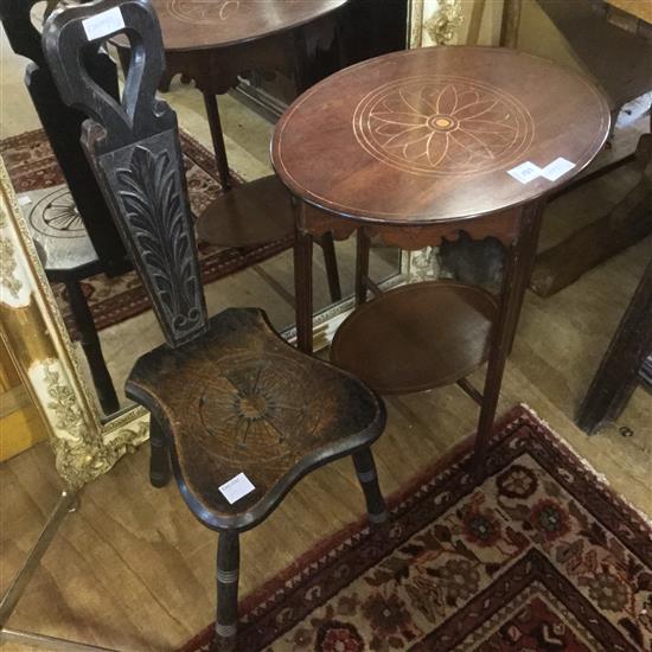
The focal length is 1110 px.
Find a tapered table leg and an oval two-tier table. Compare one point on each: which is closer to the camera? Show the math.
Tapered table leg: pixel (506, 323), depth ≈ 193.9 cm
Oval two-tier table: pixel (432, 192), depth ≈ 175.3 cm
Compare the depths: 175.3 < 193.9
Closer: oval two-tier table
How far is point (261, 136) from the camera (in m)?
2.305
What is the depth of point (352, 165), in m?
1.808
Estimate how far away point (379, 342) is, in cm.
228.7
